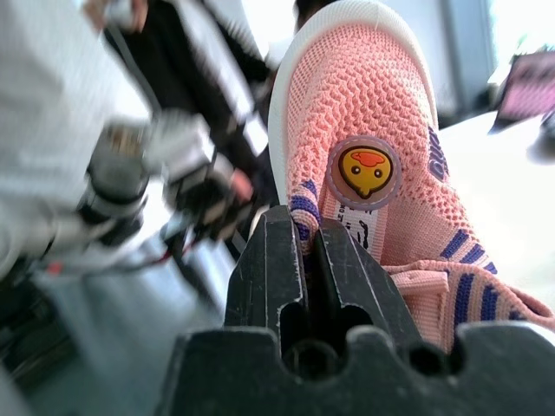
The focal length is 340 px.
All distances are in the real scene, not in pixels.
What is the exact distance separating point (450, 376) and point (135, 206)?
0.369 m

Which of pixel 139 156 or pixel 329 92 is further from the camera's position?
pixel 139 156

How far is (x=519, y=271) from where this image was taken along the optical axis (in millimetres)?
360

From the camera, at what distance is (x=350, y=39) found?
0.117 m

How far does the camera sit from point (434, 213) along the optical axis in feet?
0.334

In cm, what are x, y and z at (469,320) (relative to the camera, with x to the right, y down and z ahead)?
(5.0, 2.9, 8.6)

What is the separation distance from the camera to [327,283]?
0.220 feet

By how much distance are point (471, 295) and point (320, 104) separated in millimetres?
68

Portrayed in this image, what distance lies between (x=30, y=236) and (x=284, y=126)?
32.5 cm

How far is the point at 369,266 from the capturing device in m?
0.070

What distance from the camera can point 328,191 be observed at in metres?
0.108

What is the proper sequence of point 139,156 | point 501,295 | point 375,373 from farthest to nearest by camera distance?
point 139,156
point 501,295
point 375,373

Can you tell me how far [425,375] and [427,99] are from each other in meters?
0.096

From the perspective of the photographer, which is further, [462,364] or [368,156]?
[368,156]

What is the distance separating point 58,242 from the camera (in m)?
0.356

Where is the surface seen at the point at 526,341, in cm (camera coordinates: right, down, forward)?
(4.1, 2.2, 5.5)

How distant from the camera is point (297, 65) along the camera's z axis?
0.392 ft

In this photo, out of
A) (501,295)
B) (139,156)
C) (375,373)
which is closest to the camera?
(375,373)

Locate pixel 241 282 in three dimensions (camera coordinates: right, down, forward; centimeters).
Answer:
(-0.6, 1.5, 6.8)

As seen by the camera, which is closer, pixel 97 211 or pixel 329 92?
pixel 329 92

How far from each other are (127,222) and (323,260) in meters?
0.367

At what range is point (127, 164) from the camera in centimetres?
32.2
